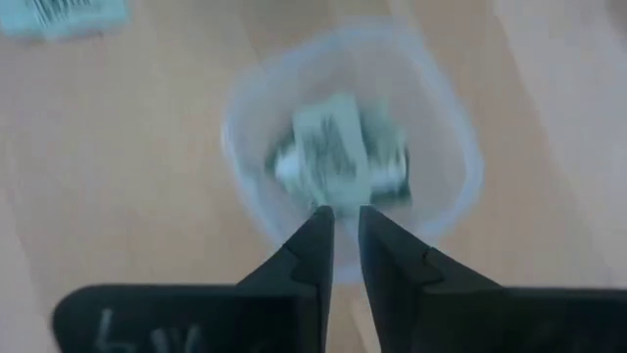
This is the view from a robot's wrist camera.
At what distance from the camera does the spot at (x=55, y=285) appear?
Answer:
Estimated at 0.153 m.
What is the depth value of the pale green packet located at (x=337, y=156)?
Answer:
That's 0.157 m.
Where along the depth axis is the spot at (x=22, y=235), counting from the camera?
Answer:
About 0.154 m from the camera.
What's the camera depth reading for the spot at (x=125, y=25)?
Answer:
The depth is 0.169 m.
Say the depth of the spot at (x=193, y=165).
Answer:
Somewhere near 0.164 m.
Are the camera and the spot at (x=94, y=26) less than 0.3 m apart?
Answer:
Yes
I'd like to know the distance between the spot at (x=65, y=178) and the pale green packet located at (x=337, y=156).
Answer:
~0.137 m
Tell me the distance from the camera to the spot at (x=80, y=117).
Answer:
Roughly 0.162 m from the viewpoint.
